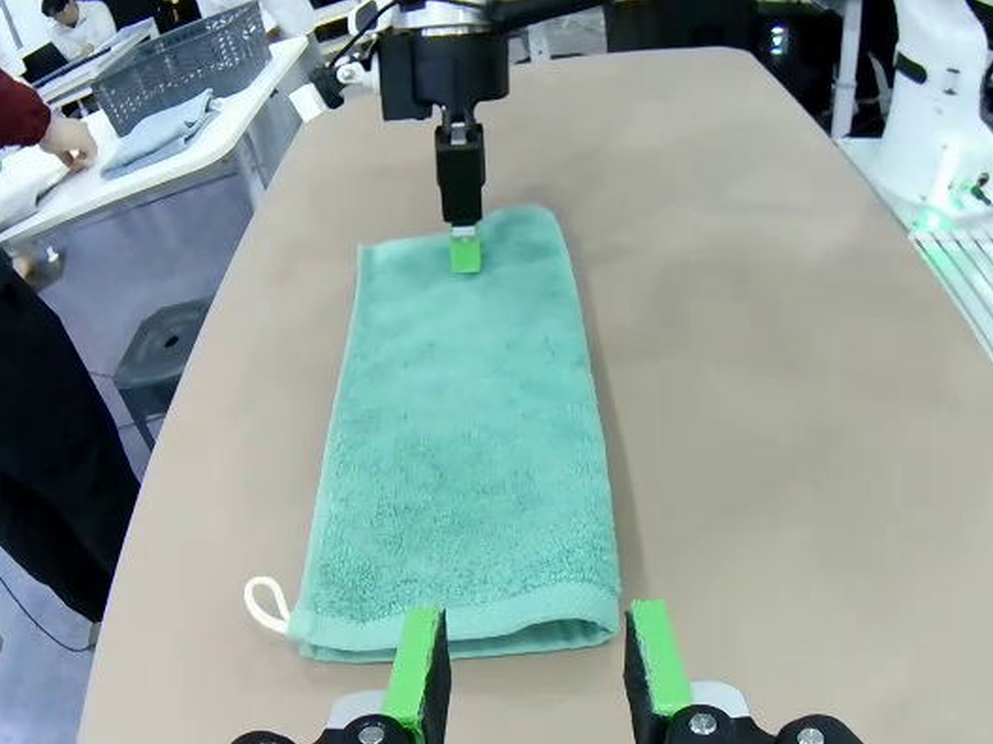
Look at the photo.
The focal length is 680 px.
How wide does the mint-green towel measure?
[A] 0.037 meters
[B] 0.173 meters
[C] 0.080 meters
B
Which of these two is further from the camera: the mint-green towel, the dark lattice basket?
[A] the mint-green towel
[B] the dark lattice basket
B
